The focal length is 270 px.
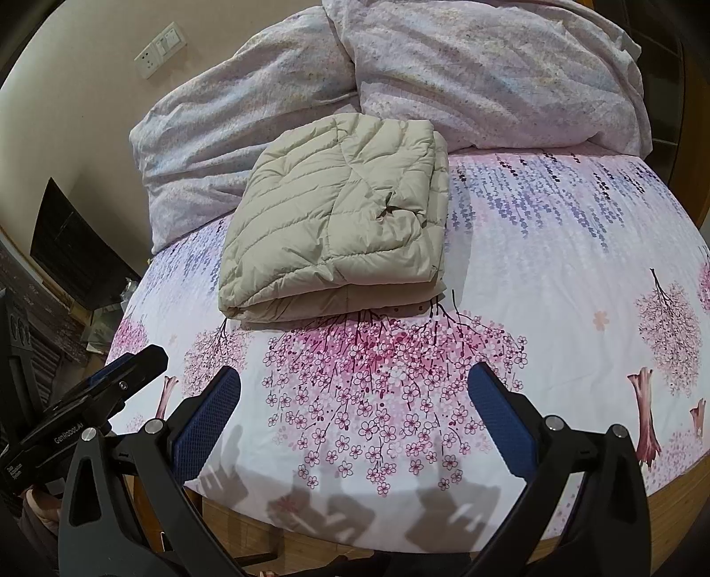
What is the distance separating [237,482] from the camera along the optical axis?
0.674 ft

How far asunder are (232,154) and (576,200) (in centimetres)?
59.3

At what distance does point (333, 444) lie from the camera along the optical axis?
0.690ft

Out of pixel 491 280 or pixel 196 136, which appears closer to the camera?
pixel 491 280

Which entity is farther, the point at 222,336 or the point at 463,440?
the point at 222,336

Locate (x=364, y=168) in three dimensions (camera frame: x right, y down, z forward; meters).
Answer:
(0.012, -0.137, 0.292)

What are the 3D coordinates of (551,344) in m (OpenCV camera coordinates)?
(0.176, 0.049, 0.194)

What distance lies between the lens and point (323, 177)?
29.0cm

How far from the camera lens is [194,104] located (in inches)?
15.83

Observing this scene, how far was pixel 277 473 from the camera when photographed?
0.205 meters

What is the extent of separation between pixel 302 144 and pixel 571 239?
38.1cm

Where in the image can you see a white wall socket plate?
[161,50]

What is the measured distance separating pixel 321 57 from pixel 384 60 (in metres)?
0.115

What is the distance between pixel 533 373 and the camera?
0.615 ft

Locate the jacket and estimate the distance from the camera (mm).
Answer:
(337,218), 246 mm

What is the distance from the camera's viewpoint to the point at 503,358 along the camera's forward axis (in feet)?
0.674

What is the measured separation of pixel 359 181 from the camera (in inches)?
10.77

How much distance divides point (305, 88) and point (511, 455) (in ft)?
1.739

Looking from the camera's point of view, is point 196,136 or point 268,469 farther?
point 196,136
